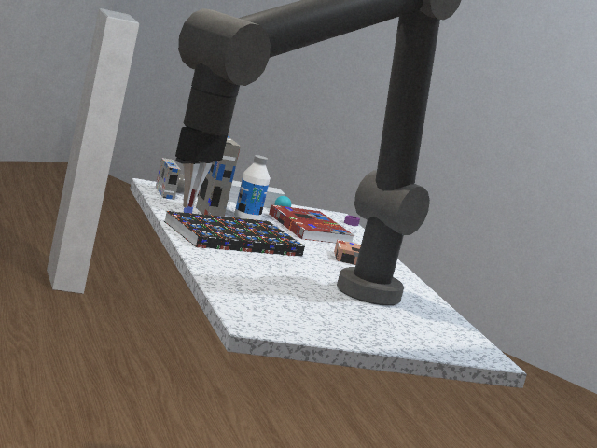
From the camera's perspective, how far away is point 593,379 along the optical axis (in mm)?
5197

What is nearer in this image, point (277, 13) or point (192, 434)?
point (277, 13)

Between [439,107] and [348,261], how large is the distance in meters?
2.968

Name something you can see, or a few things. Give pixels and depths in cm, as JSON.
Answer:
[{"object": "bottle", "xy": [253, 189], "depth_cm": 289.6}, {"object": "book", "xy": [310, 224], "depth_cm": 291.4}]

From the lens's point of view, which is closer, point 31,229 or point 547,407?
point 547,407

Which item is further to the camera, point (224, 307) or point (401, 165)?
point (401, 165)

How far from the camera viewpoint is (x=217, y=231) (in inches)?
104.59

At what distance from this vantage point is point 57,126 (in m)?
6.837

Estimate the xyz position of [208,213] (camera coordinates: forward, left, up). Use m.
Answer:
(2.833, 0.196, 0.023)

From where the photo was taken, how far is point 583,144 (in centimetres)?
519.4

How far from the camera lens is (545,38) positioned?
17.344 ft

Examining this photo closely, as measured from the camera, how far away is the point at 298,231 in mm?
2877

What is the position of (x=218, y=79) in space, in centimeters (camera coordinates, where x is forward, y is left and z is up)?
(201.0, 12.3, 22.3)

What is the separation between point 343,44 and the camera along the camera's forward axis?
5.925 m

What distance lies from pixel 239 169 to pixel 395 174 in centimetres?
393.0

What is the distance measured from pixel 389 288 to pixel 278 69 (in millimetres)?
3788

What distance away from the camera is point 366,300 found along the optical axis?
248.4cm

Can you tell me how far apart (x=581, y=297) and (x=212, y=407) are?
1.821 metres
